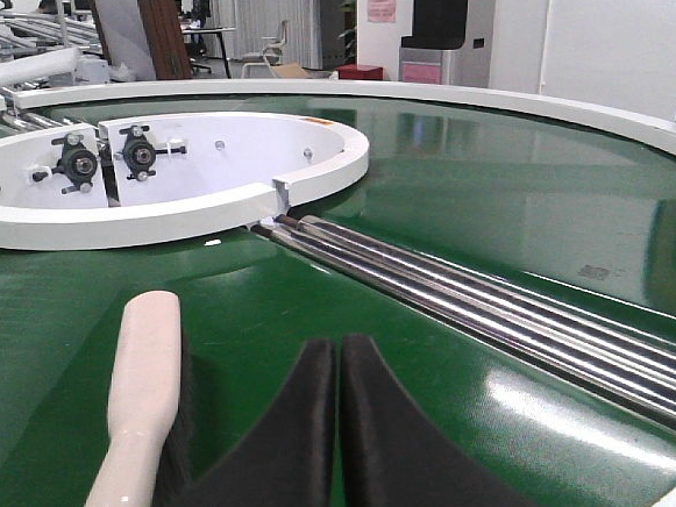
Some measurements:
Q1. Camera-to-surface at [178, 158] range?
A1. ~1129 mm

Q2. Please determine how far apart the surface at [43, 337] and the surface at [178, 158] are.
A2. ~715 mm

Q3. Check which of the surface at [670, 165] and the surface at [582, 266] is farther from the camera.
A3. The surface at [670, 165]

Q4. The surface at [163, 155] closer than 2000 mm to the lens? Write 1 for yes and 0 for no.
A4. 1

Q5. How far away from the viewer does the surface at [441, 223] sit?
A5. ~690 mm

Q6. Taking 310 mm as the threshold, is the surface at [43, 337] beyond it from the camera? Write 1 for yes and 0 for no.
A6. 1

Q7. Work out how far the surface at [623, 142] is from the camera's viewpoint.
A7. ~1029 mm

